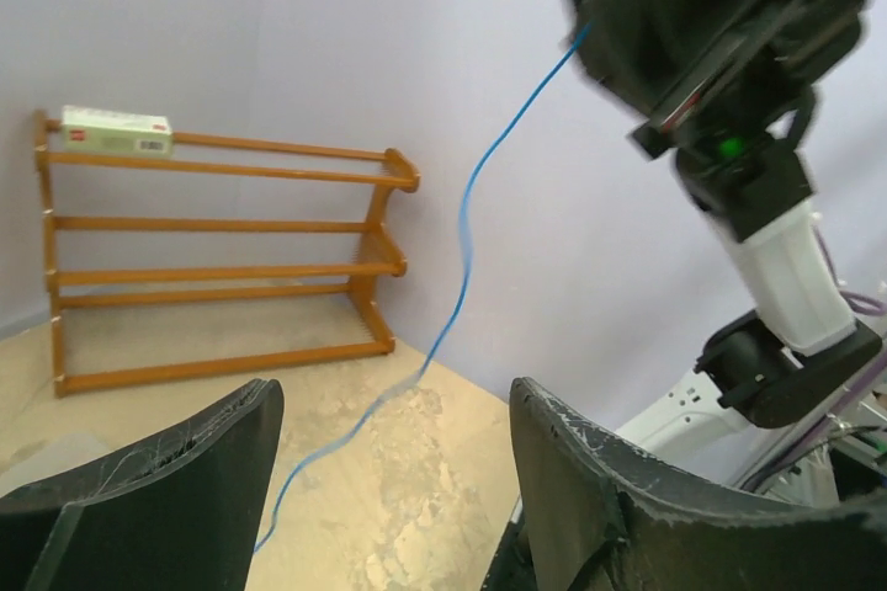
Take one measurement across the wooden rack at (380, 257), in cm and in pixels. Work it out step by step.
True size: about 49.3 cm
Edge pixels: (45, 253), (386, 225)
Size in pixels = sqrt((386 - 45)^2 + (253 - 225)^2) = 342 px
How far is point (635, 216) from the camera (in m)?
0.770
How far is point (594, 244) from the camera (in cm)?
81.1
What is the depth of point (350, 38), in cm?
84.4
